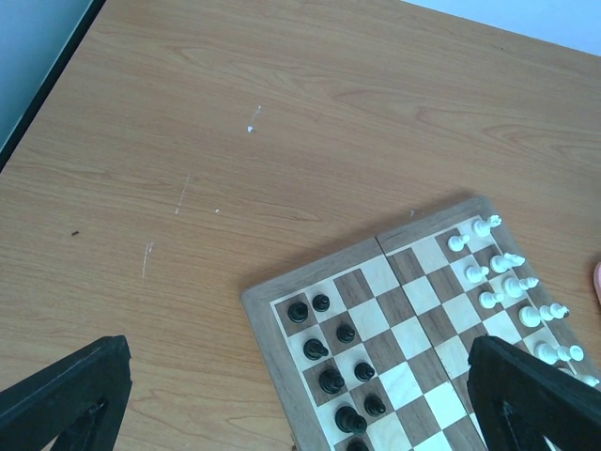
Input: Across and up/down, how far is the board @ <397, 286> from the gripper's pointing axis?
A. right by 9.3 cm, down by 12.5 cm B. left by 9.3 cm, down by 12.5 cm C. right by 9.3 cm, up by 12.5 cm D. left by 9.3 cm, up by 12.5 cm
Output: A. right by 9.3 cm, down by 12.5 cm
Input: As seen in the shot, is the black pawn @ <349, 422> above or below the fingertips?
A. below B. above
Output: A. below
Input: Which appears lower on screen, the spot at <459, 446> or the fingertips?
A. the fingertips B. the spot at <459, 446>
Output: B. the spot at <459, 446>
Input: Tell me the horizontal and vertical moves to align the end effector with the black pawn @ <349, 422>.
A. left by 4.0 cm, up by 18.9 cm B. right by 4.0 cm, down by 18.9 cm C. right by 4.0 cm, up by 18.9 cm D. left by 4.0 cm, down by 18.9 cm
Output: B. right by 4.0 cm, down by 18.9 cm
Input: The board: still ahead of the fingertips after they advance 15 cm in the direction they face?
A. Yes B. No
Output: A. Yes
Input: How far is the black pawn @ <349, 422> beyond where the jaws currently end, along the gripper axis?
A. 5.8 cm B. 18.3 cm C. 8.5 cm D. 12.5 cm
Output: D. 12.5 cm
